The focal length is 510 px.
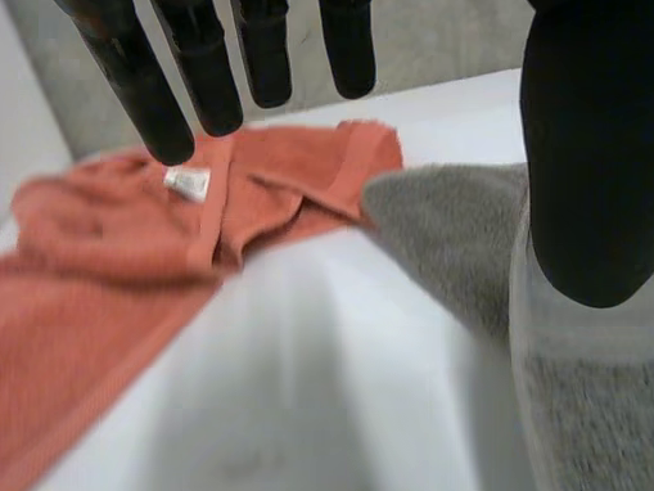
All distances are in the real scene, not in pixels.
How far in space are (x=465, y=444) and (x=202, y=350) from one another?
14.8 cm

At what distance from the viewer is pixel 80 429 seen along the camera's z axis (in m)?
0.245

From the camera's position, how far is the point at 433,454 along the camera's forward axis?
197 mm

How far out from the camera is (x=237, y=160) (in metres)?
0.436

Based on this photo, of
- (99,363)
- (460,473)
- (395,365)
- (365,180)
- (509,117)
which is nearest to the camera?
(460,473)

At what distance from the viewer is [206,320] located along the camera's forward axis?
0.992 ft

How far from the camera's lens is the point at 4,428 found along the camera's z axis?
249mm

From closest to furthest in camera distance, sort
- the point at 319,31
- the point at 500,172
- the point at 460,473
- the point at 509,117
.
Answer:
the point at 460,473 < the point at 500,172 < the point at 509,117 < the point at 319,31

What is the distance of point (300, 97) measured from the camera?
70.7 cm

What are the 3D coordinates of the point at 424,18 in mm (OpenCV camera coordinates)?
(133, -310, 672)

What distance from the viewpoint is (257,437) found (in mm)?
222

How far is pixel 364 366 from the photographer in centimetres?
24.5

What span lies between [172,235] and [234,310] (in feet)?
0.236

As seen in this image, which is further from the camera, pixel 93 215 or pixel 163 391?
pixel 93 215

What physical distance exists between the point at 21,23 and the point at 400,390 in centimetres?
67.0

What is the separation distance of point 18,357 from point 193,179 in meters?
0.174

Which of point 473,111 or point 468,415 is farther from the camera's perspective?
point 473,111

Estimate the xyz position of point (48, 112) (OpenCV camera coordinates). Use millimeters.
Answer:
(-363, -174, 663)

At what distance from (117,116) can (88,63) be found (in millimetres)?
74

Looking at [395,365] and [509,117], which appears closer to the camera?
[395,365]

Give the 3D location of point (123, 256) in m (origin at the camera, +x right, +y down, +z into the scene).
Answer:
(-0.130, 0.007, 0.329)

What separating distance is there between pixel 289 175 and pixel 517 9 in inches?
18.52

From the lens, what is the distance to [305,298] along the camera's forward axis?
30.2 cm
